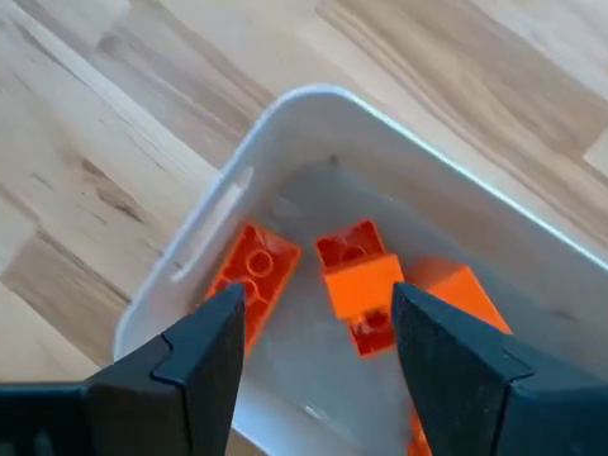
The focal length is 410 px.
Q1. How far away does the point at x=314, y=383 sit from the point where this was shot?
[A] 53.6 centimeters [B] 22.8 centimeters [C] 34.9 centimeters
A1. [B] 22.8 centimeters

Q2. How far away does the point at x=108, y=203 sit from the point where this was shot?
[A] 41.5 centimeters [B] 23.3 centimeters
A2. [B] 23.3 centimeters

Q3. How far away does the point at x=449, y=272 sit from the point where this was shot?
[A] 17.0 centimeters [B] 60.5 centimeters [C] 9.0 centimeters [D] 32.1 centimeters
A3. [A] 17.0 centimeters

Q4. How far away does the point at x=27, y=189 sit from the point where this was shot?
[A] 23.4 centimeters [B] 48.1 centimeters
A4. [A] 23.4 centimeters

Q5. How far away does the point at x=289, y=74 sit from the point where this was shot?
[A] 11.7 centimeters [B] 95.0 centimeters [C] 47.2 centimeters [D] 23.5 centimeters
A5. [D] 23.5 centimeters

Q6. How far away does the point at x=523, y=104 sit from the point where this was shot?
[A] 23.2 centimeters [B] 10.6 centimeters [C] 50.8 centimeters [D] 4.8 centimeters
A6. [A] 23.2 centimeters

